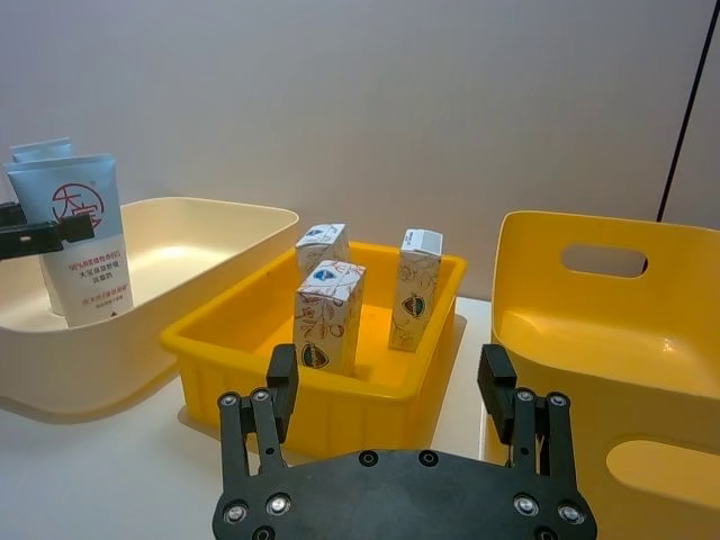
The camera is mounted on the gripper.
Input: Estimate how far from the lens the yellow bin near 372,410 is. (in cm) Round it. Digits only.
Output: 25
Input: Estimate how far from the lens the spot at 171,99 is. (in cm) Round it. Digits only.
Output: 59
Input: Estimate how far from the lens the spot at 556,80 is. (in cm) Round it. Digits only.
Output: 42
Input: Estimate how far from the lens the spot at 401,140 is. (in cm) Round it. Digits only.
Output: 50
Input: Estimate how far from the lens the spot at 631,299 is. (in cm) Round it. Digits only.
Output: 44
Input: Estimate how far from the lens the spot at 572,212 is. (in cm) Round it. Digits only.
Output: 46
